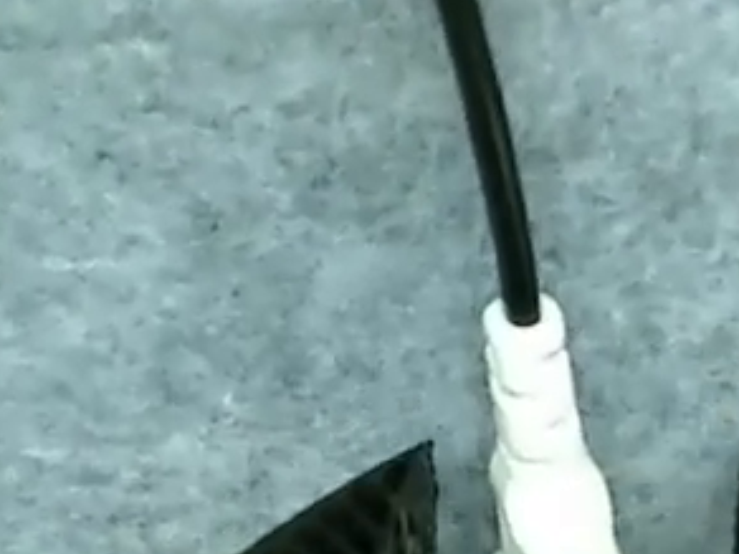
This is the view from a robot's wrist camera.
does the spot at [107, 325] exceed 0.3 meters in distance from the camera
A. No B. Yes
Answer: A
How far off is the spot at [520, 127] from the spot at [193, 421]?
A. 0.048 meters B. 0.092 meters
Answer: A
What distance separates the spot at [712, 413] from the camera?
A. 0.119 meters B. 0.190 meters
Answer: A
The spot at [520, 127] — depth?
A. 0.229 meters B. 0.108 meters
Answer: B
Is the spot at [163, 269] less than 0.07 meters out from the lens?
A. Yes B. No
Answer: B
